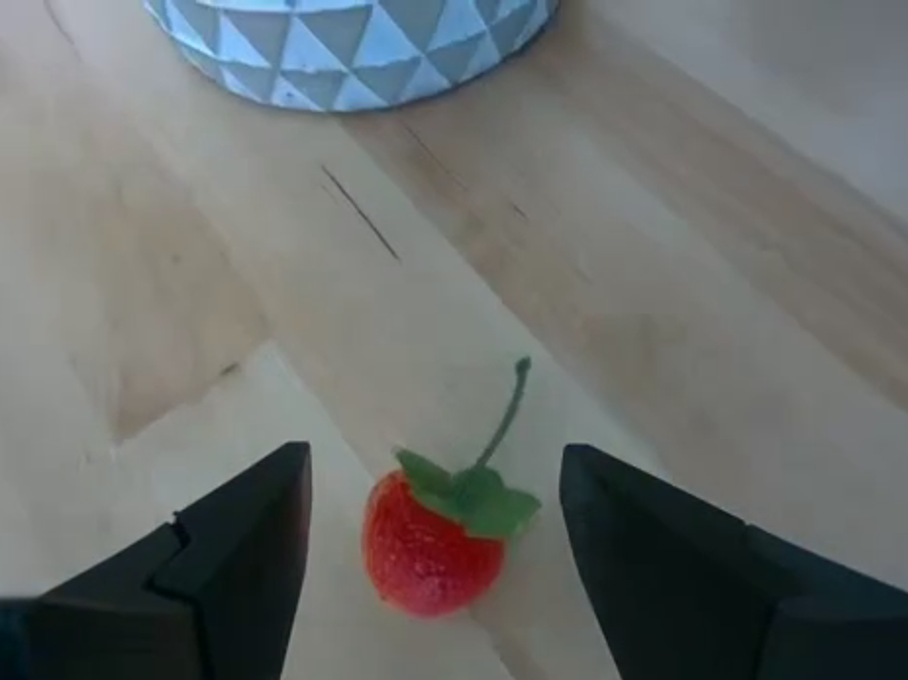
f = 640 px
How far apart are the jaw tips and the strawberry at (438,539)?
0.5 inches
